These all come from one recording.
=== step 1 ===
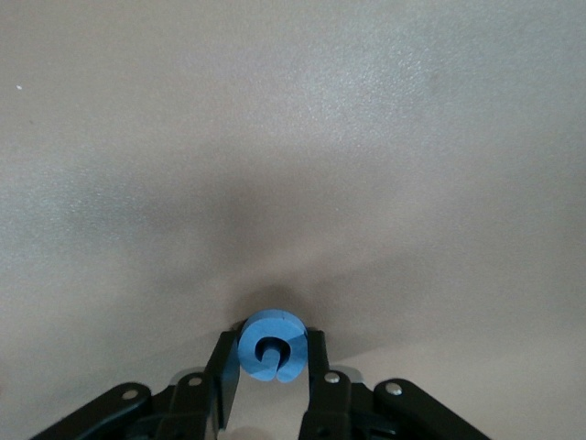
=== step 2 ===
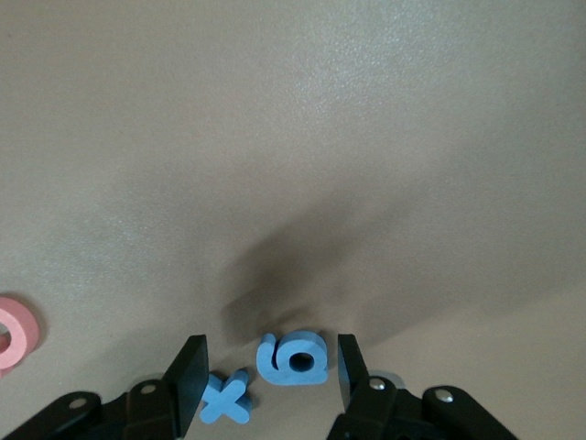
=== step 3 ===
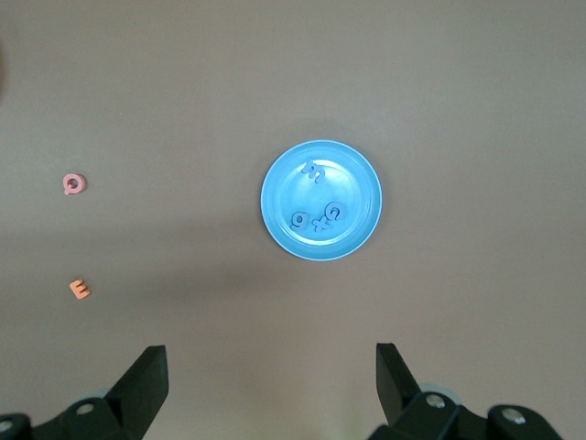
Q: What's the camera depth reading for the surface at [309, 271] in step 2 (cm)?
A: Maybe 16 cm.
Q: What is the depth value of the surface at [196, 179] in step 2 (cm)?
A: Roughly 15 cm.
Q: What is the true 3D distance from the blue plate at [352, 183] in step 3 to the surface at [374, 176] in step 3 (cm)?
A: Best guess: 4 cm.
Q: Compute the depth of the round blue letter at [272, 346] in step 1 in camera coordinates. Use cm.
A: 15 cm or so.
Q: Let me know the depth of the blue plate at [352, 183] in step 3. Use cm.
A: Depth: 59 cm.
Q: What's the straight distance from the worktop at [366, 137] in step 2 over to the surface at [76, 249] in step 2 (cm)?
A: Estimated: 14 cm.
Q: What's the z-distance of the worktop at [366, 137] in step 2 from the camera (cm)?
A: The camera is 15 cm from the worktop at [366, 137] in step 2.
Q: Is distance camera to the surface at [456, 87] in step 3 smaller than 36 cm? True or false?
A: False
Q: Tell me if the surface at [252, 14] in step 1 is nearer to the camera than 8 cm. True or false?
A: False
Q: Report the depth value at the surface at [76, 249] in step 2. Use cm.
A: Somewhere near 16 cm.
